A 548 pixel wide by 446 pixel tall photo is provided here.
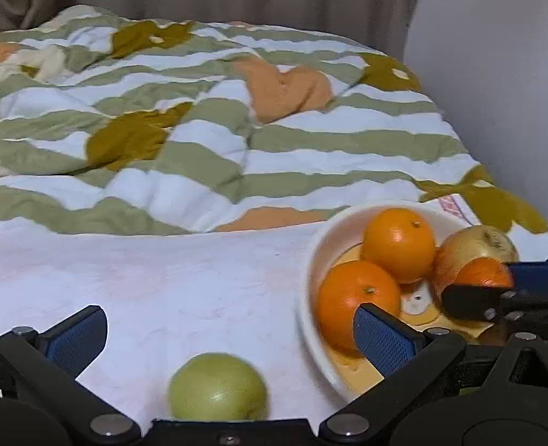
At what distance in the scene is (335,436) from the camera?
6.1 cm

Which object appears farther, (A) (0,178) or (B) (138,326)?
(A) (0,178)

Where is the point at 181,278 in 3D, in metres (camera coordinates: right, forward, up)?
(-0.067, 0.286, -0.041)

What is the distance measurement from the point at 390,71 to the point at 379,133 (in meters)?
0.325

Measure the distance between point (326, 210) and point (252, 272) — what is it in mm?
289

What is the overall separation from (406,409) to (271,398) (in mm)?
184

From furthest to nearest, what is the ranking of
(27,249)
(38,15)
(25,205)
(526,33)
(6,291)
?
(38,15) → (526,33) → (25,205) → (27,249) → (6,291)

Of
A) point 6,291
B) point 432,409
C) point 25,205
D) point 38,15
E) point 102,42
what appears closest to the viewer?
point 432,409

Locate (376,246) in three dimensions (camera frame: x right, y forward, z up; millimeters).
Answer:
(75, 288, -17)

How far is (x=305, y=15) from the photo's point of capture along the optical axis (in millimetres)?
1264

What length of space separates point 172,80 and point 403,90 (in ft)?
1.859

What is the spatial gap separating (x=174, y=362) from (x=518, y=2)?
39.77 inches

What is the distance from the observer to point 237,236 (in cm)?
35.0

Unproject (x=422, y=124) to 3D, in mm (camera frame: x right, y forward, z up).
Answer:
(328, 820, 212)

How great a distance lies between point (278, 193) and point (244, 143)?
0.126m

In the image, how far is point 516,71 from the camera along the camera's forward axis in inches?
30.79

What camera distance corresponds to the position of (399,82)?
96.7 centimetres

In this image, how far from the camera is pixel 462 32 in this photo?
3.078 ft

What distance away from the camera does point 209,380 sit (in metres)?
0.193

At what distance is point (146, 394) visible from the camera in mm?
223

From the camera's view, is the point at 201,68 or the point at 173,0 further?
the point at 173,0

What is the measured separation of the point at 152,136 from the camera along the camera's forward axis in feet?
2.075

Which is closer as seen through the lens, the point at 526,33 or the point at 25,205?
the point at 25,205
